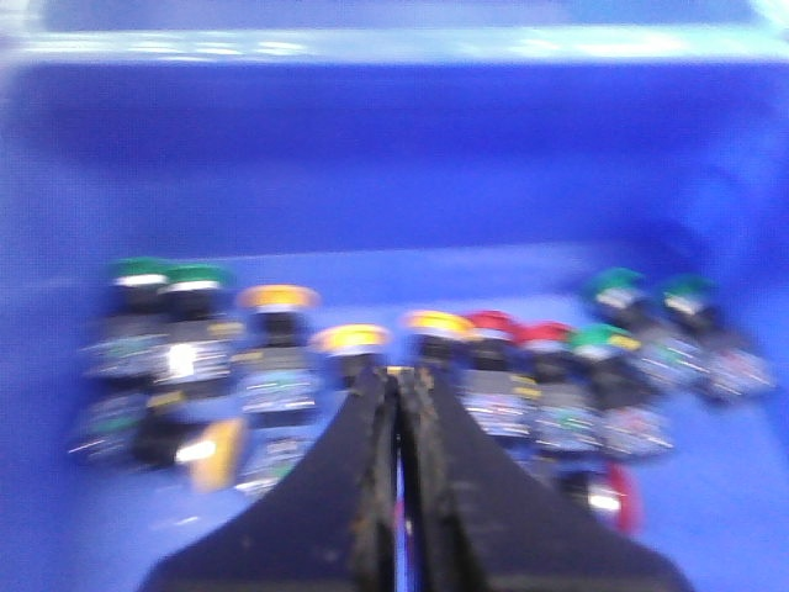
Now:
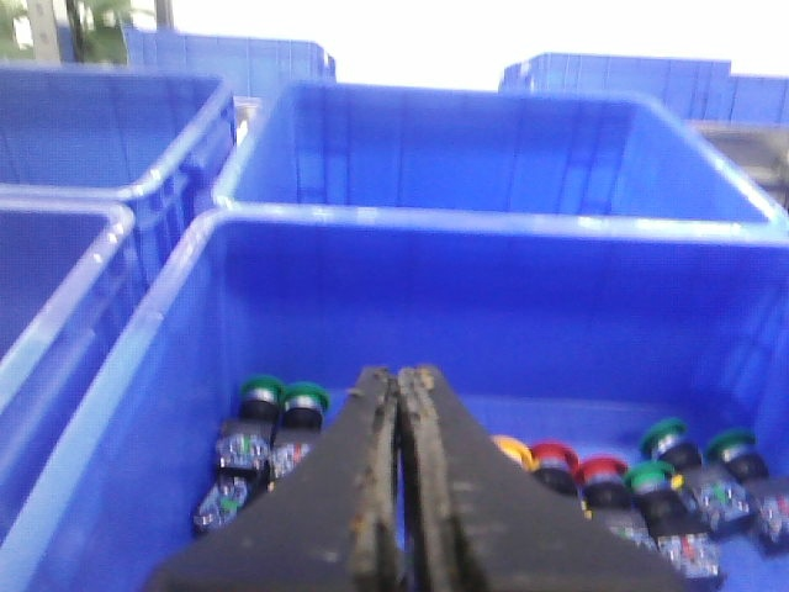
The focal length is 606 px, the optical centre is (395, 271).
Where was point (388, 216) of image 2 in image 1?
[268, 42]
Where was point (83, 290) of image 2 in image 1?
out of view
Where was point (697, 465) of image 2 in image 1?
[647, 323]
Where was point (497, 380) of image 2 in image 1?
[429, 233]
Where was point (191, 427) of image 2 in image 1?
[39, 353]
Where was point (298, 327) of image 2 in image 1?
[173, 194]
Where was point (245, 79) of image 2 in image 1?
out of view
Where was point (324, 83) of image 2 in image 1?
out of view
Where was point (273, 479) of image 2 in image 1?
[164, 386]
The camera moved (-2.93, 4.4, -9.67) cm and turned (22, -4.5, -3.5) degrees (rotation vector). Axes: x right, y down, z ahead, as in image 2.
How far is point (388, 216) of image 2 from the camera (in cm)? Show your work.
Same point in image 1: (268, 42)
Lens distortion: small
Corrected for the turn = (268, 42) rotated by (-22, 4.5, 3.5) degrees = (330, 281)
Disparity in y = 281 - 216 = 65 px
Pixels from centre = 281 - 271 = 10 px
Depth = (focal length * move down - pixels from centre * move ahead) / disparity = (606 * 4.4 - 10 * (-9.67)) / 65 = (2666.4 - (-96.7)) / 65 = 2763.1 / 65 = 42.5 cm
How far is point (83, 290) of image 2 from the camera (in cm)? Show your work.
Same point in image 1: out of view, so can't triangulate
Depth by eye ≈ 33.7 cm
